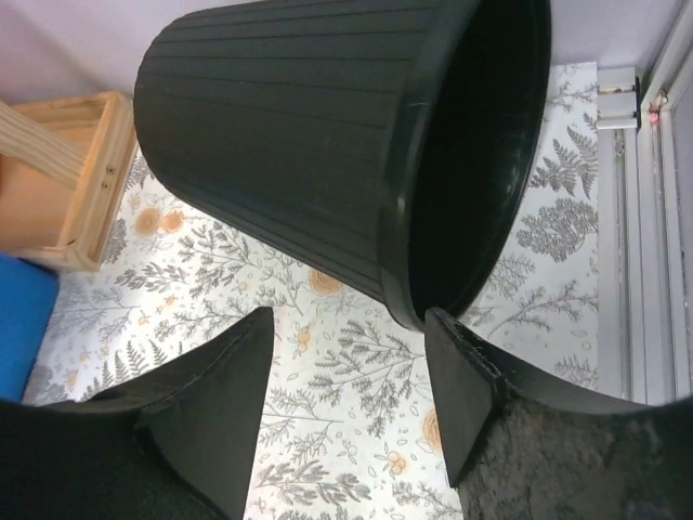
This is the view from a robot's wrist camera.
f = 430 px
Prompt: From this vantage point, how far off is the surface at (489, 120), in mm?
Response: 371 mm

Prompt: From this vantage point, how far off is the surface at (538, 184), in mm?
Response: 392 mm

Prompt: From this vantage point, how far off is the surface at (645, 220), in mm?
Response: 385 mm

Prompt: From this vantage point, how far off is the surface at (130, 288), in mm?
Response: 509 mm

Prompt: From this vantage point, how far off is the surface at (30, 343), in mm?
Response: 510 mm

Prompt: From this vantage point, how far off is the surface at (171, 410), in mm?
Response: 66 mm

